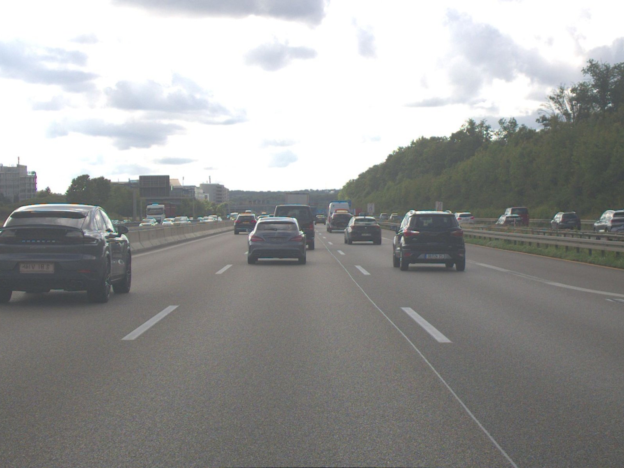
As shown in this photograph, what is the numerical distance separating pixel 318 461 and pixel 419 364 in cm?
524

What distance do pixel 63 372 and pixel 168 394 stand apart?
1.79 m

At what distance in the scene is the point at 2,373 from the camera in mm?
12388

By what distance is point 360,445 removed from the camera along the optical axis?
8.75 meters

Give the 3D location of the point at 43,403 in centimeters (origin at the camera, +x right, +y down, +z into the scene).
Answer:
(-211, 132, 1052)

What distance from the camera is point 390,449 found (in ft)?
28.2

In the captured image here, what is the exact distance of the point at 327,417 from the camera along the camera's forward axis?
32.2ft

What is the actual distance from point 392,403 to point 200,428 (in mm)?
1926

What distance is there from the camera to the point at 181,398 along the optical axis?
1094 centimetres

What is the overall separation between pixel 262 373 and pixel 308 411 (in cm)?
244

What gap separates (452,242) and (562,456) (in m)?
26.3

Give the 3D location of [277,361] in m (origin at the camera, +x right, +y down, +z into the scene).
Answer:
(-0.35, 1.29, 13.64)

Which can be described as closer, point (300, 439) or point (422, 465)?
point (422, 465)

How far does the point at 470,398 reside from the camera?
36.4ft

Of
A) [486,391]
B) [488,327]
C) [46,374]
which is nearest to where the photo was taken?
[486,391]

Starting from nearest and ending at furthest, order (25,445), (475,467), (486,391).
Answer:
(475,467)
(25,445)
(486,391)

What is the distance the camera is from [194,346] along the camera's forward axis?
14.9 m

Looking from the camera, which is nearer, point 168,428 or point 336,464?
point 336,464

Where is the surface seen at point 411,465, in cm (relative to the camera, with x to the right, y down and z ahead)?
(60, 139, 806)

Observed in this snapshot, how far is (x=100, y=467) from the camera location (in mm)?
7935

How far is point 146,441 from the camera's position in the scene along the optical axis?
885 cm

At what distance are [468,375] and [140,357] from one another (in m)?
3.46
